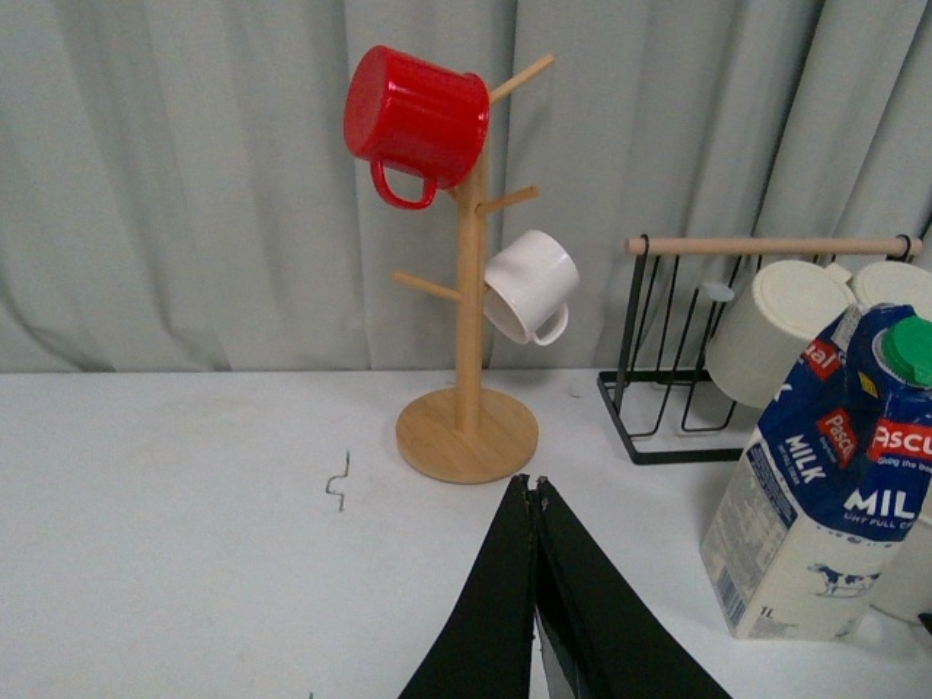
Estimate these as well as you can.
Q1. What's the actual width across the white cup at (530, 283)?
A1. ~8.6 centimeters.

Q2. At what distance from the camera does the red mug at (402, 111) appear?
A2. ~33.0 centimeters.

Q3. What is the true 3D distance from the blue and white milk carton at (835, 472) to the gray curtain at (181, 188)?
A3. ~50.7 centimeters.

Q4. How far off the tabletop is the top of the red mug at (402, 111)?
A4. ~30.8 centimeters.

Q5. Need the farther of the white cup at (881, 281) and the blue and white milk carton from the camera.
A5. The white cup.

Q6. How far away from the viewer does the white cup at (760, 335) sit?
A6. ~42.0 centimeters.

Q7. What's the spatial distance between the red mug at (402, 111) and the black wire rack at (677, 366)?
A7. ~40.5 centimeters.

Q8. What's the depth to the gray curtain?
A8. ~48.1 centimeters.

